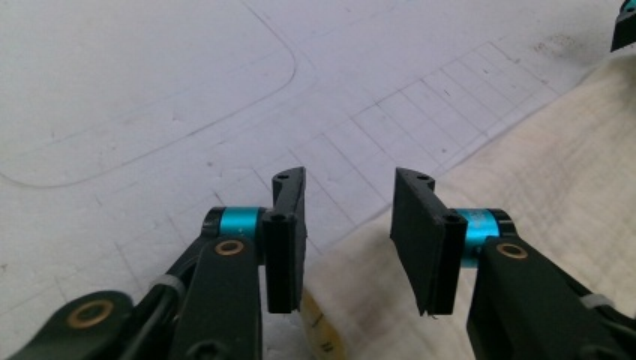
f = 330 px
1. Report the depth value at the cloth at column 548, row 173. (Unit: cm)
The depth is 17.0 centimeters.
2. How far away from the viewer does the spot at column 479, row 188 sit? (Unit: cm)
It's roughly 15.2 centimeters from the lens.
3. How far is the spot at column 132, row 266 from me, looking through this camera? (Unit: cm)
Depth: 11.5 centimeters.
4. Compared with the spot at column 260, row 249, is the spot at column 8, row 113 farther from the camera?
yes
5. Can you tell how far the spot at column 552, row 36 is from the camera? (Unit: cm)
Maybe 25.4 centimeters.
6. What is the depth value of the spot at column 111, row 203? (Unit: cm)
12.4 centimeters, roughly.
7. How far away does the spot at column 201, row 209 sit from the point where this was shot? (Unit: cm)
13.0 centimeters or so.
